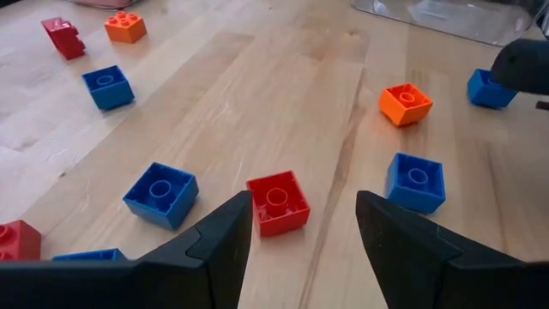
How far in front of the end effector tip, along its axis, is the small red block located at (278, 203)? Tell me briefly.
Around 6.6 centimeters to go.

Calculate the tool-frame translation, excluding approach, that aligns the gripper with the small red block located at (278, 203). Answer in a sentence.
It's 0.9 centimeters to the left and 3.7 centimeters down in the gripper's frame.

